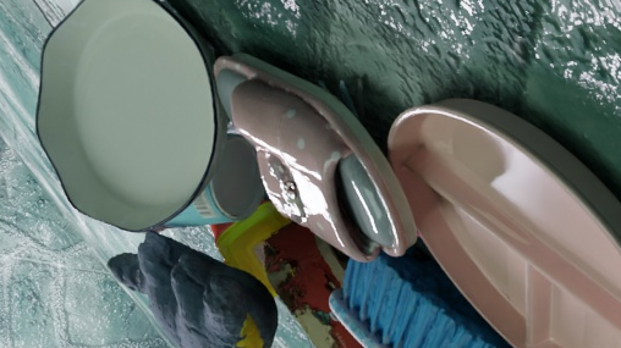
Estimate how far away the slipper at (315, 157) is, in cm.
79.6
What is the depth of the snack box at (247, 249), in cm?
112.4
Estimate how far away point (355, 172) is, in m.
0.76
